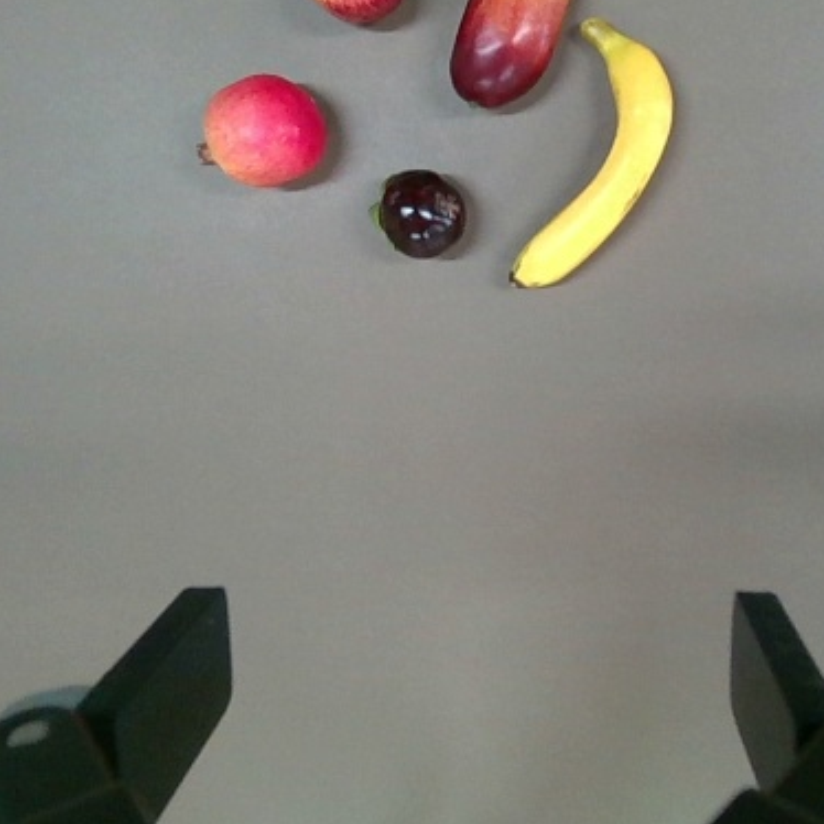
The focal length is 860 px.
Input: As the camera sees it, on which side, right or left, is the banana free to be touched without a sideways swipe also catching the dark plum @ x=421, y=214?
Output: Right
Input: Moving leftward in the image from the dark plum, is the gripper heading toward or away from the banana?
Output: Away from
